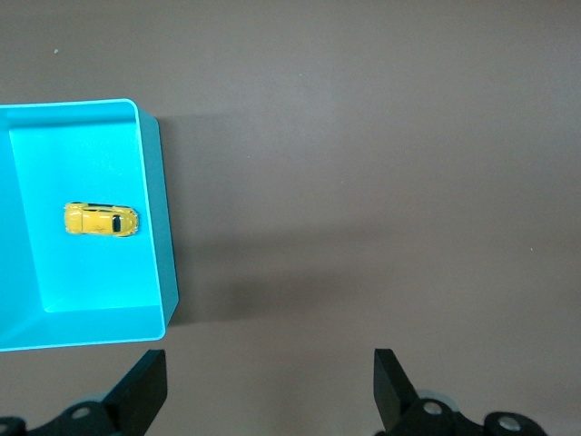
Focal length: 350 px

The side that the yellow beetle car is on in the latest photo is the left.
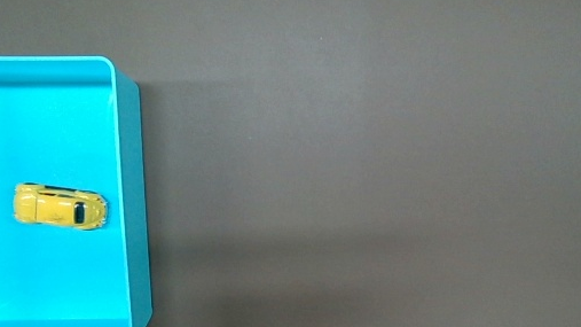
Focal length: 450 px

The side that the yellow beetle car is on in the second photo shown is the left.
